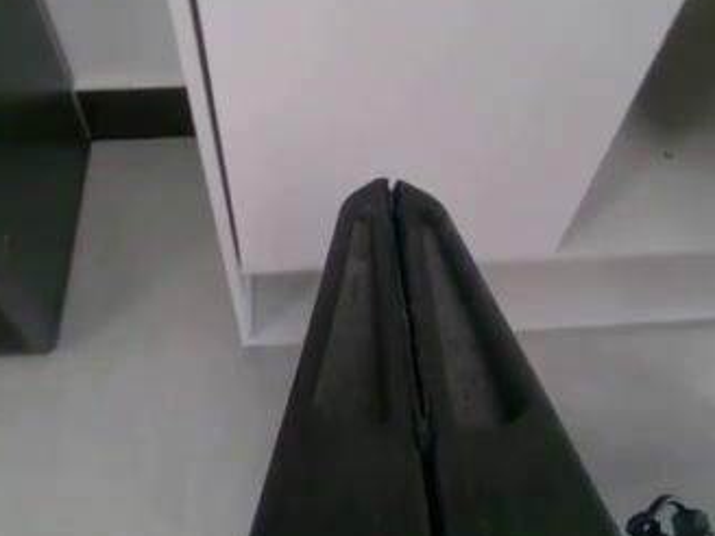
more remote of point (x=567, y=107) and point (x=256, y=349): point (x=256, y=349)
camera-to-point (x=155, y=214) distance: 69.2 centimeters
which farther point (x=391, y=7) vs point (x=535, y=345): point (x=535, y=345)
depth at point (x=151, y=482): 56.2 centimeters
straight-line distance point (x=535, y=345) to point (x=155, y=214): 38.0 centimeters
